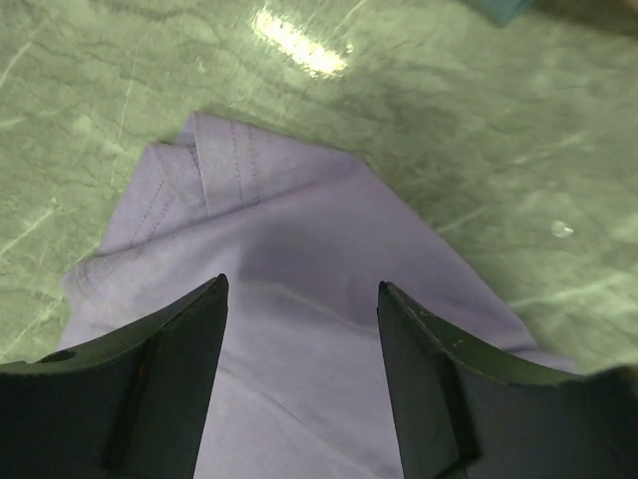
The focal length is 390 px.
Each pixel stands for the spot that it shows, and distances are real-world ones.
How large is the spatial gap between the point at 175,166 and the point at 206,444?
0.155m

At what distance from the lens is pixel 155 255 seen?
0.176 metres

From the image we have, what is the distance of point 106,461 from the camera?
7.1 centimetres

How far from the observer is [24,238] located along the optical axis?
0.183 metres

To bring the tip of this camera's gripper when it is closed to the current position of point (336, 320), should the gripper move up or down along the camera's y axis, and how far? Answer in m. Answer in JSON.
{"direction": "down", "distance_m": 0.019}

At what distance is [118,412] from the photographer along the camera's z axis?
0.070 m

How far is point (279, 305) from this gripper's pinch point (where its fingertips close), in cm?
3.5

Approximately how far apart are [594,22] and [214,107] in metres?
0.142

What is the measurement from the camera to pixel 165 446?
0.303 feet

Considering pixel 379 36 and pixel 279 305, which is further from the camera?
pixel 279 305

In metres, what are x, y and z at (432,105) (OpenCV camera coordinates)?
(0.044, -0.052, 0.149)

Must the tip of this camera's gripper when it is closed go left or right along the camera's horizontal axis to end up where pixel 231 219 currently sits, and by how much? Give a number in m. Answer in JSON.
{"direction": "left", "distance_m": 0.031}

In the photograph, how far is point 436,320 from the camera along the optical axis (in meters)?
0.102

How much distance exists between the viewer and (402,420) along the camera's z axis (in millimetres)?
109

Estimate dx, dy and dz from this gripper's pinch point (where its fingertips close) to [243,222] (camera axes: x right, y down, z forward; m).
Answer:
(-0.026, -0.026, 0.018)

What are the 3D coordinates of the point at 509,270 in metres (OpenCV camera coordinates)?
(0.084, 0.013, 0.169)

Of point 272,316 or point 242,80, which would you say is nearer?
point 242,80

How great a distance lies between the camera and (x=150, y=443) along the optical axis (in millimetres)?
84

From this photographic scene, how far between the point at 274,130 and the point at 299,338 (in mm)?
97

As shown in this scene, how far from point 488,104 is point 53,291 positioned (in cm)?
21.6

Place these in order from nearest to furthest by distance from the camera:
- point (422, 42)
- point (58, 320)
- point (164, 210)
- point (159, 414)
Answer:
point (159, 414) → point (422, 42) → point (164, 210) → point (58, 320)

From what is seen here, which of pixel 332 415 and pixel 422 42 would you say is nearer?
pixel 422 42

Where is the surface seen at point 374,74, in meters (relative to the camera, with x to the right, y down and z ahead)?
(0.021, -0.063, 0.147)

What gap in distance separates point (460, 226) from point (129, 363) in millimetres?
135

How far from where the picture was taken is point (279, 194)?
0.164 m

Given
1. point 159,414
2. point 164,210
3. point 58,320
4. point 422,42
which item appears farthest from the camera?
point 58,320

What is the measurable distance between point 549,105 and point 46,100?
201 mm
